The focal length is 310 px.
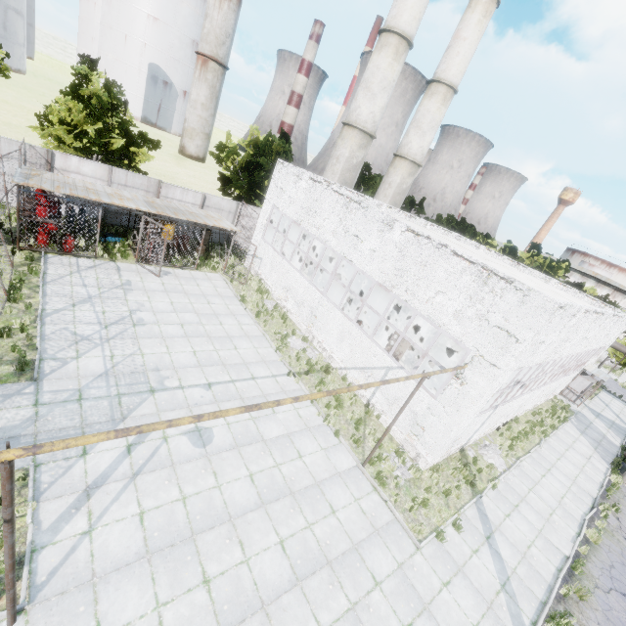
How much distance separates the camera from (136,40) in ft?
250

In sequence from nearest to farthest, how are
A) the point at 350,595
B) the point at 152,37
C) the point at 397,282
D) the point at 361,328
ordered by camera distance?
the point at 350,595 → the point at 397,282 → the point at 361,328 → the point at 152,37

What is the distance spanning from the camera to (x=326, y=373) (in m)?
15.6

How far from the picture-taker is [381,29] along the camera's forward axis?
22.2 m

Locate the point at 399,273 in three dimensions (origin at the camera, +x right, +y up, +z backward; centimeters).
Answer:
(378, 173, -1366)

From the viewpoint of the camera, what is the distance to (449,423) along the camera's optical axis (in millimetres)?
11828

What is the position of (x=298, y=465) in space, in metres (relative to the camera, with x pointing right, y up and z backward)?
(-0.48, -5.14, -10.57)

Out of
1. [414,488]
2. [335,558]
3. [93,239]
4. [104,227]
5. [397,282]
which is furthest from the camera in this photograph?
[104,227]

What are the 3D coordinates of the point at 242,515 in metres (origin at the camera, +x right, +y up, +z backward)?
(-1.92, -5.50, -8.48)

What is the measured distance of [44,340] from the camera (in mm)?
10914

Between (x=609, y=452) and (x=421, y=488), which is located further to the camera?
(x=609, y=452)

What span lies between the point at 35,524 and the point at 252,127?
91.5ft

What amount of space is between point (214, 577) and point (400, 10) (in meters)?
31.3

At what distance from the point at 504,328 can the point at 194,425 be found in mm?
10817

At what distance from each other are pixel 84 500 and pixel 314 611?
6.00m

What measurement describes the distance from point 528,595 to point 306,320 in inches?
550

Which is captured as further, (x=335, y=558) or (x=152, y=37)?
(x=152, y=37)

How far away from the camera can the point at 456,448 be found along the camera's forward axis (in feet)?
45.8

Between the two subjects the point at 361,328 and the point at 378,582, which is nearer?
the point at 378,582

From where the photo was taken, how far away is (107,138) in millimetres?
19672

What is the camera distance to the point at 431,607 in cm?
834

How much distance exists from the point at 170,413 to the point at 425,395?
9.52m

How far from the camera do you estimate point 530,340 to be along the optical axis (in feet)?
32.9
